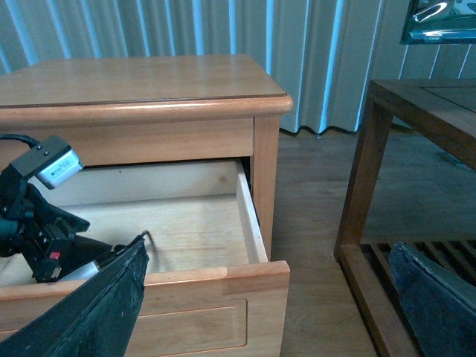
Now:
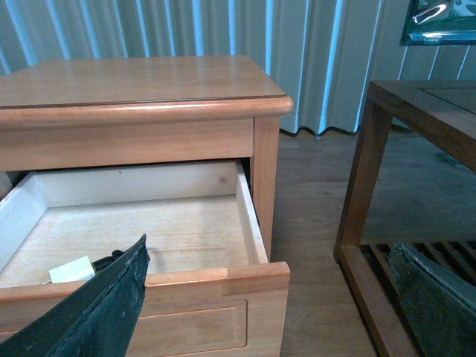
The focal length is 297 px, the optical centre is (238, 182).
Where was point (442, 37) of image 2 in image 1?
[443, 35]
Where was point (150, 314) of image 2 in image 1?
[150, 314]
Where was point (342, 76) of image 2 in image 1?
[342, 76]
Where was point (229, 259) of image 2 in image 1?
[229, 259]
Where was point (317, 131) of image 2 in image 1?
[318, 130]
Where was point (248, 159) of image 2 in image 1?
[248, 158]
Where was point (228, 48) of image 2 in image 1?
[228, 48]
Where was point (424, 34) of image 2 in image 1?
[424, 32]
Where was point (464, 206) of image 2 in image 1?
[465, 205]
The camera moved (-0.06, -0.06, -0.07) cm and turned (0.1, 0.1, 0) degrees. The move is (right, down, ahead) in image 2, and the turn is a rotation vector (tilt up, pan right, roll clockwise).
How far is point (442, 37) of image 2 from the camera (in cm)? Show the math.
Match in image 1: (443, 35)
Lens distortion: small
With the camera's turn undone = (443, 35) rotated by (-0.1, -0.1, 0) degrees = (442, 36)
Disparity in y = 36 − 37 = -1 px, too small to triangulate
Depth by eye ≈ 32.8 cm
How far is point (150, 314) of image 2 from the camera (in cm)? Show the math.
Match in image 1: (150, 314)
Lens distortion: small
With the camera's turn undone = (150, 314) rotated by (-0.1, -0.1, 0) degrees = (149, 315)
Disparity in x = 149 − 150 = -1 px, too small to triangulate
Depth by eye ≈ 26.6 cm
